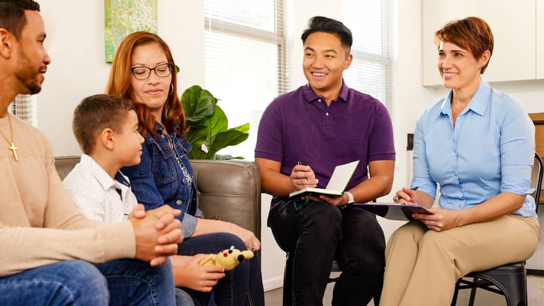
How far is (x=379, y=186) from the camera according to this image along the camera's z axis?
2.40 metres

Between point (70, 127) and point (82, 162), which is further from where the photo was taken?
point (70, 127)

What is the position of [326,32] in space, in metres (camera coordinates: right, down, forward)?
(0.22, -0.50, 2.53)

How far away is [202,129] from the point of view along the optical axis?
2.73 metres

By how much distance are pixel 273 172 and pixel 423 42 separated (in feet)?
12.0

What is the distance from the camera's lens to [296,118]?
97.9 inches

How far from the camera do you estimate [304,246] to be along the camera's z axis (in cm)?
211

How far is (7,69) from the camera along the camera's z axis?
1321 mm

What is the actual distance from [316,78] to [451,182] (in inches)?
26.3

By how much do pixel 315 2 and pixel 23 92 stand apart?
10.5ft

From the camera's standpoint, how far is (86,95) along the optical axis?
8.77 ft

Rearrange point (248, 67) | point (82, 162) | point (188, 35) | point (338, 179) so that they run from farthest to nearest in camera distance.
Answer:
1. point (248, 67)
2. point (188, 35)
3. point (338, 179)
4. point (82, 162)

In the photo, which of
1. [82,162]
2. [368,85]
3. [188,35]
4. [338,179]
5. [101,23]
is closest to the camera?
[82,162]

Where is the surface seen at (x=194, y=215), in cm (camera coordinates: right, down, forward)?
(-27, 22, 211)

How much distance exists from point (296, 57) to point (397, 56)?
5.08 feet

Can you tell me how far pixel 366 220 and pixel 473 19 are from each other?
879 millimetres

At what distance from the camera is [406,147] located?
18.0 ft

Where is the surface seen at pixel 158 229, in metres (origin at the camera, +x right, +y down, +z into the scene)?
(-0.25, 0.16, 1.32)

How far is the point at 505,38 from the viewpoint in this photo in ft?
17.1

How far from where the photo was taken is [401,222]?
552 centimetres

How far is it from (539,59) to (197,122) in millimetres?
3556

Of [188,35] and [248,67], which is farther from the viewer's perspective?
[248,67]

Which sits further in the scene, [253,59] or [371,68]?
[371,68]
